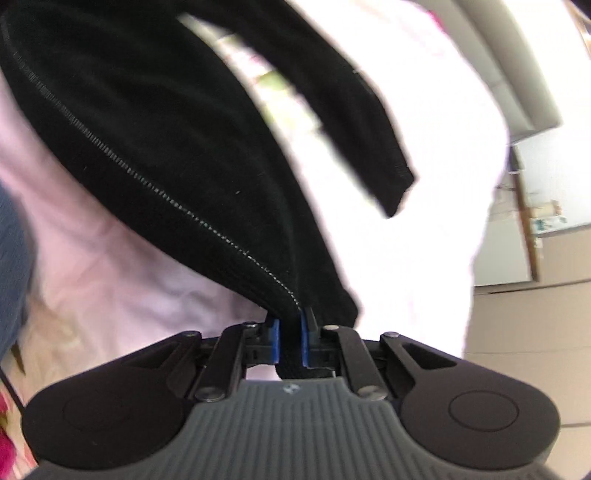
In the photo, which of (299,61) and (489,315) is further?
(489,315)

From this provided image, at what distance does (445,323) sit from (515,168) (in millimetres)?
1366

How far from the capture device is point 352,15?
478 millimetres

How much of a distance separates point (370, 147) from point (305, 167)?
13.7 cm

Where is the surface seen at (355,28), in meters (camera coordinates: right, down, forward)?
(0.144, -0.499, 0.465)

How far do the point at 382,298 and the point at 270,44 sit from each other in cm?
38.4

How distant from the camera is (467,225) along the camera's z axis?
554mm

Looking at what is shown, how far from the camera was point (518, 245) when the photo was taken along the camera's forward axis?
1.106 m

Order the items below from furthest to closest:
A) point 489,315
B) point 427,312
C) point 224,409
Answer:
point 489,315
point 427,312
point 224,409

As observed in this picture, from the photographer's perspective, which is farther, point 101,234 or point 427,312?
point 427,312

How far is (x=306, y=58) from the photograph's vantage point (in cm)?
33.1

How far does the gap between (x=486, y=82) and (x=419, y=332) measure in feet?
3.806

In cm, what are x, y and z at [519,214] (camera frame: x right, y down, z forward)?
(109.9, -16.5, 99.2)

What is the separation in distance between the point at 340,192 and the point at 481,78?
1.108 metres

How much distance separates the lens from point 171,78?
0.181m

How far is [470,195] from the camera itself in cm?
61.1

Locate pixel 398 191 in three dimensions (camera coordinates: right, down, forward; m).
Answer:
(0.174, -0.093, 0.421)

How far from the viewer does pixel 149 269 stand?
0.660 ft

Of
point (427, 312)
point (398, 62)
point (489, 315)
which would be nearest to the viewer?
point (427, 312)

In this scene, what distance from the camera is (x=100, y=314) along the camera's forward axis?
0.174 metres

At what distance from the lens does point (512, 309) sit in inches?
49.06

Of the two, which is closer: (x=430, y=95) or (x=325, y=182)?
(x=325, y=182)

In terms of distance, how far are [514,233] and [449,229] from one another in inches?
39.41
